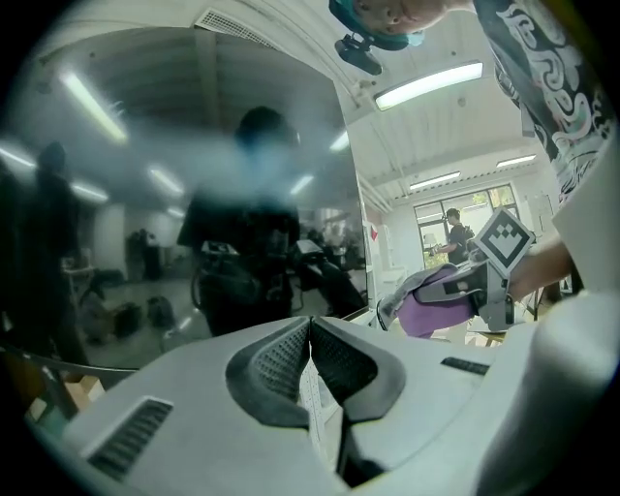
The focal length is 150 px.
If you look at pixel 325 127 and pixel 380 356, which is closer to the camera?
pixel 380 356

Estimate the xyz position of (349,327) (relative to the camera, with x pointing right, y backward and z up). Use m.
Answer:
(0.024, -0.082, -0.051)

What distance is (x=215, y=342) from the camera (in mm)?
61

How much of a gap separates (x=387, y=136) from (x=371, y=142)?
1.021 ft

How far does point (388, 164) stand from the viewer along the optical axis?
2779mm

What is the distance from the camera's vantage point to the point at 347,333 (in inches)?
2.93

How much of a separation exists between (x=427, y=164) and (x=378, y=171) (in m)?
1.20

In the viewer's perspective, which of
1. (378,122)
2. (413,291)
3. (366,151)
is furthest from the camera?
(366,151)

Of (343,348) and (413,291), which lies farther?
(413,291)

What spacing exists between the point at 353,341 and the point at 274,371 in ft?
0.16

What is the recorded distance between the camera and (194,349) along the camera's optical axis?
0.169 ft

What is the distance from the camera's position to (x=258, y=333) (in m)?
0.08

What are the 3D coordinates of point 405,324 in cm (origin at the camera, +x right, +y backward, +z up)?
(17.8, -22.5, -14.8)

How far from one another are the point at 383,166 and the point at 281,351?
12.247ft

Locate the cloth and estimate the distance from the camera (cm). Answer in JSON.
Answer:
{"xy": [436, 305], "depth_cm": 19.3}

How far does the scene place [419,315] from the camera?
0.21m

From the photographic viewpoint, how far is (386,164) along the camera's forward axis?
9.087 feet

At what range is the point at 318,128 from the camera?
26.7 centimetres
